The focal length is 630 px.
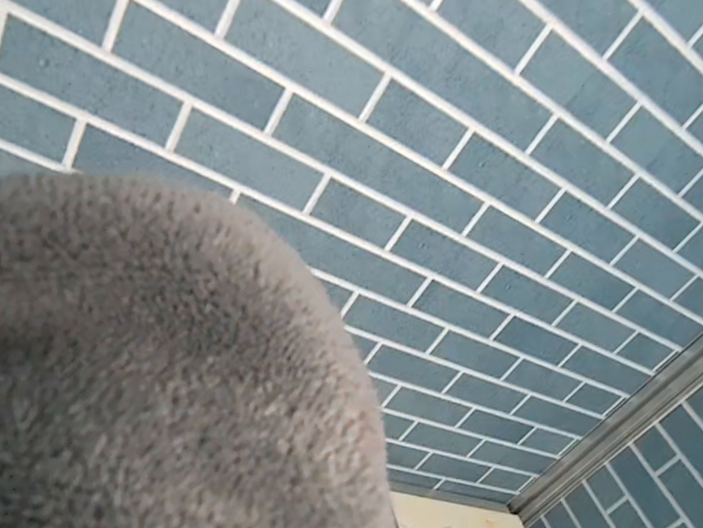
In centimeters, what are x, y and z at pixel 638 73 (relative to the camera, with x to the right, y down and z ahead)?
(22.0, -13.2, 55.6)

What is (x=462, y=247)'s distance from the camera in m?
0.607

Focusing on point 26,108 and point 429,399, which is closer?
point 26,108

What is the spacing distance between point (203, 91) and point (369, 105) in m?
0.124

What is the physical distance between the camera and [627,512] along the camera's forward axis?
82.0 centimetres

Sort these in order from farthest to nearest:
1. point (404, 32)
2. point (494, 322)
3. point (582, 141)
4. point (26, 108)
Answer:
point (494, 322)
point (582, 141)
point (404, 32)
point (26, 108)

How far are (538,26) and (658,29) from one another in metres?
0.103

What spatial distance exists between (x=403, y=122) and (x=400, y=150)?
0.021 meters

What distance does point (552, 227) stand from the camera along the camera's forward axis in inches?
24.72

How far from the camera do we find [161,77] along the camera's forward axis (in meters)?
0.413

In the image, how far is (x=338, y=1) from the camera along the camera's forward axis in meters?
0.433

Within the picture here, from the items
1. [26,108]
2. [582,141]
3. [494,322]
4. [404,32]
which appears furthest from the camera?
[494,322]

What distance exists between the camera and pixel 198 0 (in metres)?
0.396

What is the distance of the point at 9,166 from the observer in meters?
0.416

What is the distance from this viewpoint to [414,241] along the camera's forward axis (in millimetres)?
584

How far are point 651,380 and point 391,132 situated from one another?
541 mm

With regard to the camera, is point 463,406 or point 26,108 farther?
point 463,406

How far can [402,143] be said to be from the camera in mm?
519

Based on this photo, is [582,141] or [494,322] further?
[494,322]

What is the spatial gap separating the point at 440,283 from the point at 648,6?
0.252m

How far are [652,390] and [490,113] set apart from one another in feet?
1.617

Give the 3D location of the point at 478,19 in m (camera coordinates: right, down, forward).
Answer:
(0.082, -0.151, 0.479)

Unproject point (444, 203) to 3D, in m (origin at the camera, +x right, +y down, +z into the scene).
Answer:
(0.076, -0.043, 0.570)
